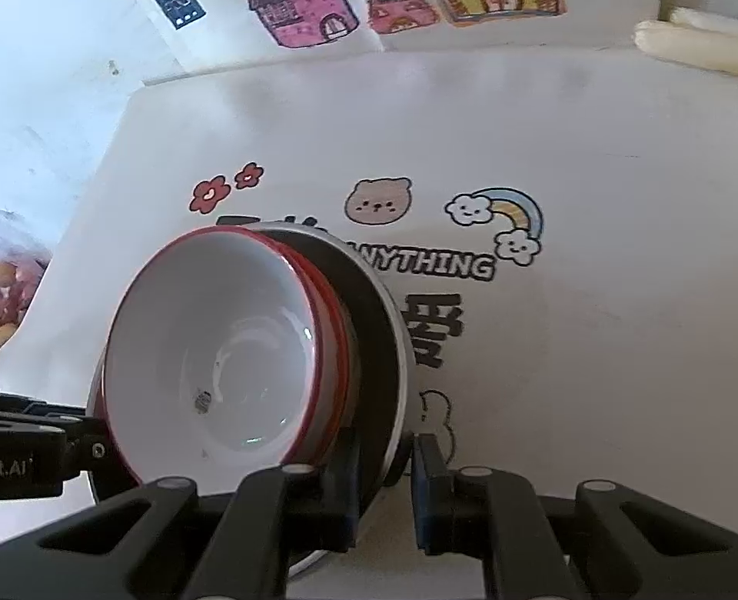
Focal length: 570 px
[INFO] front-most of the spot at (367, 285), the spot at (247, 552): the spot at (247, 552)
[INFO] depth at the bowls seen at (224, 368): 18.4 centimeters
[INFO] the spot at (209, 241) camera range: 16.7 centimeters
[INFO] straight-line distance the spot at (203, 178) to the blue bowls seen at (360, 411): not in view
